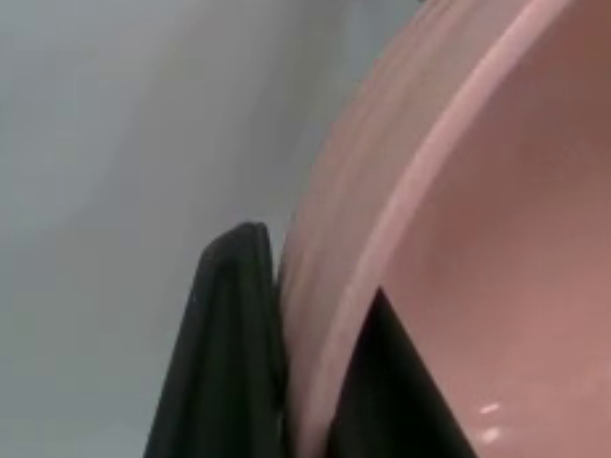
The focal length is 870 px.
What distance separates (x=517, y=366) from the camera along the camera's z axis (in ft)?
0.54

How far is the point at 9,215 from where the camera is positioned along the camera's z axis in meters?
0.14

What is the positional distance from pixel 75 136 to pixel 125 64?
0.01 metres

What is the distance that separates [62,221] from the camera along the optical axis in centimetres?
15.0

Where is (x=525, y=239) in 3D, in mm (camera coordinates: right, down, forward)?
(38, 2, 159)

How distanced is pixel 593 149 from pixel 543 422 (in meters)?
0.05

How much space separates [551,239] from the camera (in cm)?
16.1

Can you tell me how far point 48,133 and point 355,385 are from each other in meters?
0.07

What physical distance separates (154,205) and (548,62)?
0.07m

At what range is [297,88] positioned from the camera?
0.18 meters

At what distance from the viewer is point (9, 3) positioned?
121 mm

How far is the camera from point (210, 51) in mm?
156

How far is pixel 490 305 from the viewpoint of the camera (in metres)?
0.16

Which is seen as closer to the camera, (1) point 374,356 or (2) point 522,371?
(1) point 374,356

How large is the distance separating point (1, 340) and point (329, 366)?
0.09 meters

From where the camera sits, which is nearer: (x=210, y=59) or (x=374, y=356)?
(x=374, y=356)

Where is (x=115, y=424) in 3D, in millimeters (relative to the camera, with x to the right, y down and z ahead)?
(-45, 46, 195)

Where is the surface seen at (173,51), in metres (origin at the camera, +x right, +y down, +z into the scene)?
(-0.023, -0.030, 0.149)

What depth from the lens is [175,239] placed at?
176 mm
